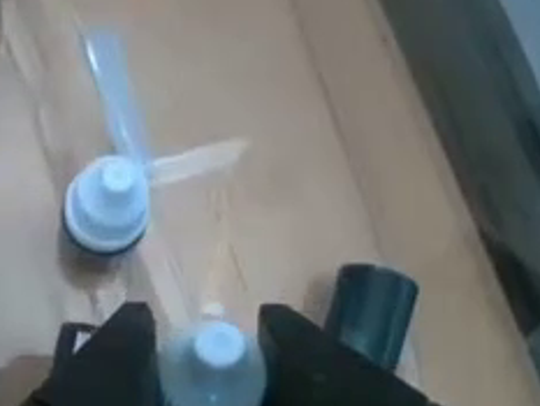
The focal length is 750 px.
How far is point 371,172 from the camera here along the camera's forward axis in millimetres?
201

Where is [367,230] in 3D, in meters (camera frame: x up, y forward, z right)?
(-0.007, 0.196, 0.023)

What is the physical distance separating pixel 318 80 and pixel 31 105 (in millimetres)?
75

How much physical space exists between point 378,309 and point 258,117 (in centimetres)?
5.8

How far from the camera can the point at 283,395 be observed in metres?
0.092

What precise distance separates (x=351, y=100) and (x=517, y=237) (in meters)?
0.055

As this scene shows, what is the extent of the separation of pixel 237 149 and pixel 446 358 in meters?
0.072

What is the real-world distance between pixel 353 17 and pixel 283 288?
0.078m

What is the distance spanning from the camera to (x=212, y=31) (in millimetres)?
198

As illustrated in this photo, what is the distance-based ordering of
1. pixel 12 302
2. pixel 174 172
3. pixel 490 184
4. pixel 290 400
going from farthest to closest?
pixel 490 184 → pixel 174 172 → pixel 12 302 → pixel 290 400

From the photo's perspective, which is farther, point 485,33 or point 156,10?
point 485,33

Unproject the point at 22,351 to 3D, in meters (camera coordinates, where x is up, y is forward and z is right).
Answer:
(-0.034, 0.162, -0.056)

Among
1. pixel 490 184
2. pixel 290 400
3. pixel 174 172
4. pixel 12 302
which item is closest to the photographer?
pixel 290 400

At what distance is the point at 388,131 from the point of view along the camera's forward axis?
0.205 m

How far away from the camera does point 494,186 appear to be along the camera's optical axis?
0.210 metres

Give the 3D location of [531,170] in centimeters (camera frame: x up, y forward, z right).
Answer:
(0.8, 21.5, 6.7)

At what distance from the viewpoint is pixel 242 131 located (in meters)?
0.193

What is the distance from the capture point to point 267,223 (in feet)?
0.618

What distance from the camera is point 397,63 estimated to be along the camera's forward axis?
212 millimetres

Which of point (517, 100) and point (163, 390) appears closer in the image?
point (163, 390)

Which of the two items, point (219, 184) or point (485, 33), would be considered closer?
point (219, 184)

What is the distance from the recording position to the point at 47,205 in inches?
6.81

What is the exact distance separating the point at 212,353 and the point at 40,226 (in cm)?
9.4
